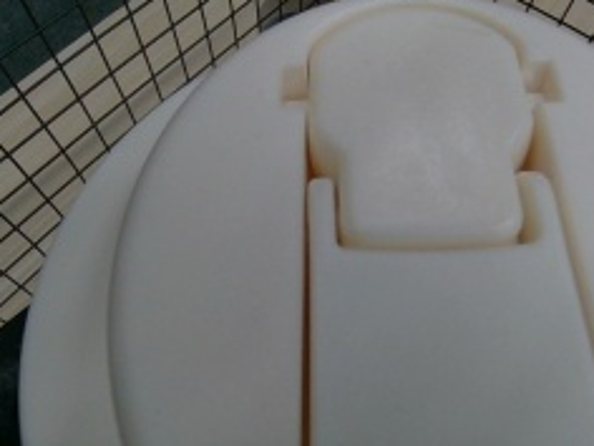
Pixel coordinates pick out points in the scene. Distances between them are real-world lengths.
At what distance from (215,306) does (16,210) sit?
25.6cm

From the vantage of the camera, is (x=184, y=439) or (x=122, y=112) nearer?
(x=184, y=439)

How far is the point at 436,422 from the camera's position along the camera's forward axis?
0.155 feet

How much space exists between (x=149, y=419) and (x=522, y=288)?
1.51 inches

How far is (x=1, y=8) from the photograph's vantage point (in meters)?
1.252

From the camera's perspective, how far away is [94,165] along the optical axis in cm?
29.0

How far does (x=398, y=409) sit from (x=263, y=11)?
32.8 cm

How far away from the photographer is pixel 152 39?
0.326 m

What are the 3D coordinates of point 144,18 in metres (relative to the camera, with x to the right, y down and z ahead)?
(-0.089, -0.120, 0.334)

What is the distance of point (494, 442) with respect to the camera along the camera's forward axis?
4.6 cm

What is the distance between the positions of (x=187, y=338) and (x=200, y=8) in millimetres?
312

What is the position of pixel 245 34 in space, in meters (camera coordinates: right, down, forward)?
(-0.030, -0.111, 0.331)

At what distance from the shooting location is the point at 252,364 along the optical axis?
0.053m

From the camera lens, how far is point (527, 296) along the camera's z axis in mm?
53

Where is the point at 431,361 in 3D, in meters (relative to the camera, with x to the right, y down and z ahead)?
(0.013, 0.013, 0.050)

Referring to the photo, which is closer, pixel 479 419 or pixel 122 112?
pixel 479 419

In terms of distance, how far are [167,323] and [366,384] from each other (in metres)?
0.021

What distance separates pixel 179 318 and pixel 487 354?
0.030m

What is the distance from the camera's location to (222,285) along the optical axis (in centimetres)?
5.7

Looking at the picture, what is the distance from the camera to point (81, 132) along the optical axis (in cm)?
29.7

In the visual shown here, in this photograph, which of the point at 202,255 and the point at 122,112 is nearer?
the point at 202,255
